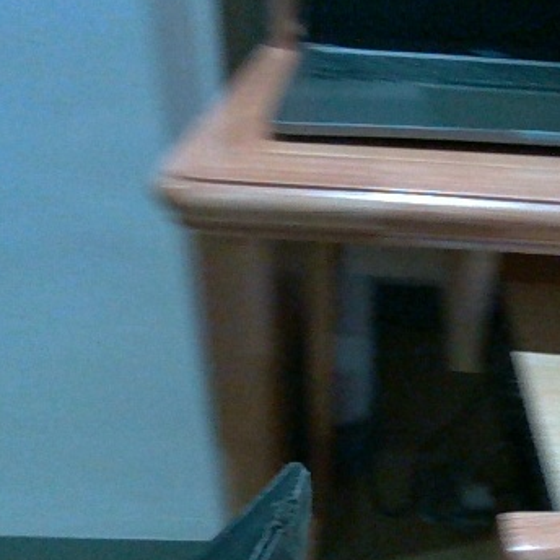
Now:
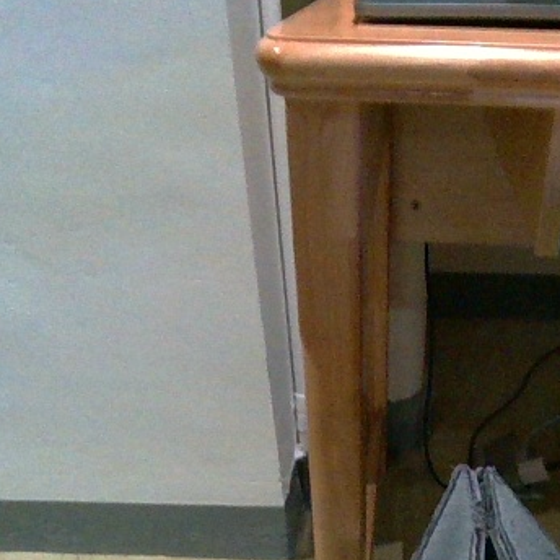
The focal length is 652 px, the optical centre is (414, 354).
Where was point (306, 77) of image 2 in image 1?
[211, 217]
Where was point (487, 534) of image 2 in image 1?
on the gripper
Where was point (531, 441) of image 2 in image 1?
[478, 467]
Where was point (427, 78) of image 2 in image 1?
[332, 222]
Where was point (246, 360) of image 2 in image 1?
[182, 403]
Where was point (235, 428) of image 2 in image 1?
[171, 467]
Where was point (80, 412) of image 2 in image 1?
[8, 450]
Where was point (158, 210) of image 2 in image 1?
[86, 256]
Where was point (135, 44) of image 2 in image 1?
[58, 91]
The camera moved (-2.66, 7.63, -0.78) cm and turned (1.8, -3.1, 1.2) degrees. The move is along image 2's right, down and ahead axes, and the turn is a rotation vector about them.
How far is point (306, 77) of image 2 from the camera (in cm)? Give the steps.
In image 1: (211, 217)
Lens distortion: small
With the camera's turn undone = (211, 217) rotated by (-1.8, 3.1, -1.2) degrees = (248, 244)
Parallax in y = 244 - 77 = 167 px
Pixels from centre = 244 - 354 = -110 px
Depth = (focal length * move down - pixels from centre * move ahead) / parallax = (652 * 7.63 - (-110) * (-0.78)) / 167 = (4974.76 - 85.8) / 167 = 4888.96 / 167 = 29.3 cm
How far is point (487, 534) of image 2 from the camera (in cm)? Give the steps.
In image 1: it moves with the camera, so can't triangulate
Estimated depth ~ 8.2 cm
